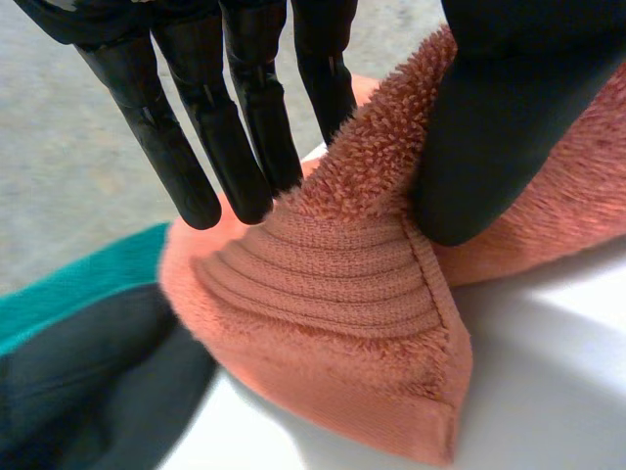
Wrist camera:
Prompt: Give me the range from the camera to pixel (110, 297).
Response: 19.8 cm

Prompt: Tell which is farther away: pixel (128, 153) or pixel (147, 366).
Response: pixel (128, 153)

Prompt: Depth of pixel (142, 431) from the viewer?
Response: 16.9 cm

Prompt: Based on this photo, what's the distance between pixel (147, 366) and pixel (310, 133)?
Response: 47.4 cm

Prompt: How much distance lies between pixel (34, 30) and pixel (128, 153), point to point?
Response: 17.1 cm

